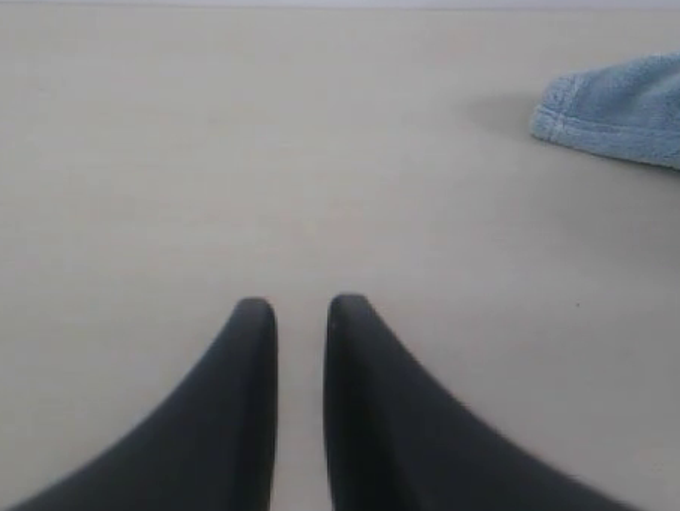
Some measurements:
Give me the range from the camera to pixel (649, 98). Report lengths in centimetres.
48.8
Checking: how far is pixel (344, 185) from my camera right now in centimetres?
44.3
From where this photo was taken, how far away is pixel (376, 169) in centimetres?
45.6
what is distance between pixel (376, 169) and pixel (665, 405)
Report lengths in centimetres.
20.5
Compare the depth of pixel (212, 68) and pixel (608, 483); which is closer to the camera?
pixel (608, 483)
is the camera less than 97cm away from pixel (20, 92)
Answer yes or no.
yes
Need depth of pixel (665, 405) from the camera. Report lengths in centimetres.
33.2
